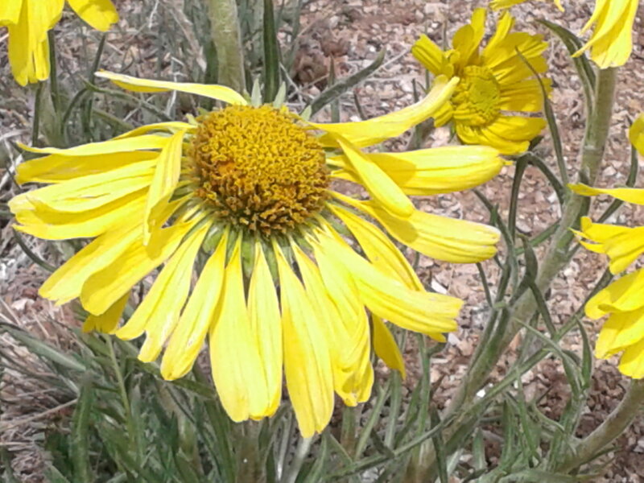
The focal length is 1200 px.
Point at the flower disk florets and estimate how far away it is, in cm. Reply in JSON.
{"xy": [258, 168], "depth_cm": 19.0}
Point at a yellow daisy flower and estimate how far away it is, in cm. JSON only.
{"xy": [259, 241], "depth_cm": 19.2}
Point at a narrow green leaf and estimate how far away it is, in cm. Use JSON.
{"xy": [346, 84], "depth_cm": 21.2}
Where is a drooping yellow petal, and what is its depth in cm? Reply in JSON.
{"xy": [305, 353], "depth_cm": 17.7}
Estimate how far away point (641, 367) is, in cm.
18.6
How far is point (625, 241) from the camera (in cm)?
18.8
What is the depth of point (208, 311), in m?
0.17
